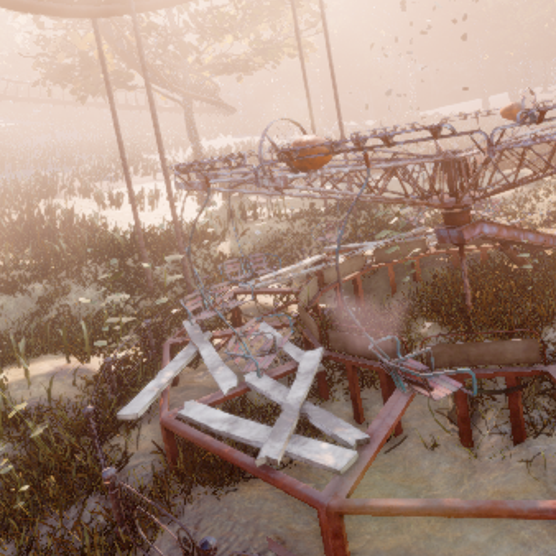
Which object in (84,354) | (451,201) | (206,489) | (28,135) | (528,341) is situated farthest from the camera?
(28,135)

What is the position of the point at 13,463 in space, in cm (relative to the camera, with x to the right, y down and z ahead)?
(-416, 286, 943)

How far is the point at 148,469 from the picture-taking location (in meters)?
8.20

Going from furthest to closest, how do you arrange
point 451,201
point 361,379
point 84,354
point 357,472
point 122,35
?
point 122,35, point 84,354, point 361,379, point 451,201, point 357,472

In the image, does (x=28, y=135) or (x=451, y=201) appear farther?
(x=28, y=135)

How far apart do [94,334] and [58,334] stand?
1.55 meters

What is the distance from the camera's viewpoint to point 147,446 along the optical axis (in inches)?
346

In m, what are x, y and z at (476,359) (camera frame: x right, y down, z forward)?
(2.70, 1.06, 7.10)

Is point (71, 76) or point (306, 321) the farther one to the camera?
point (71, 76)

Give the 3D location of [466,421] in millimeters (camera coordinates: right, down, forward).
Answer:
(2607, 1918, 7344)

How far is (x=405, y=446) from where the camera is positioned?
26.4 ft

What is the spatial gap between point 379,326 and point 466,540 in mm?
5651

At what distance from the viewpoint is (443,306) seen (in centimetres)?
1044

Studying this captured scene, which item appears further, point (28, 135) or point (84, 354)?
point (28, 135)

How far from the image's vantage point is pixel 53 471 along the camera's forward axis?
26.2 feet

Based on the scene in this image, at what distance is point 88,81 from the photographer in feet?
96.2

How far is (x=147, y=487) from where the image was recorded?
781 centimetres

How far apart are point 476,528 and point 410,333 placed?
448 cm

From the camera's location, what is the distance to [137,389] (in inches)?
438

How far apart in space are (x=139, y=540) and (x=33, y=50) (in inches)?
2399

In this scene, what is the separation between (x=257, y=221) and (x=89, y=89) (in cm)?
1309

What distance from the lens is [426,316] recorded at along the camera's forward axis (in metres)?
10.8

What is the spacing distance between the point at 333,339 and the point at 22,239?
21077mm
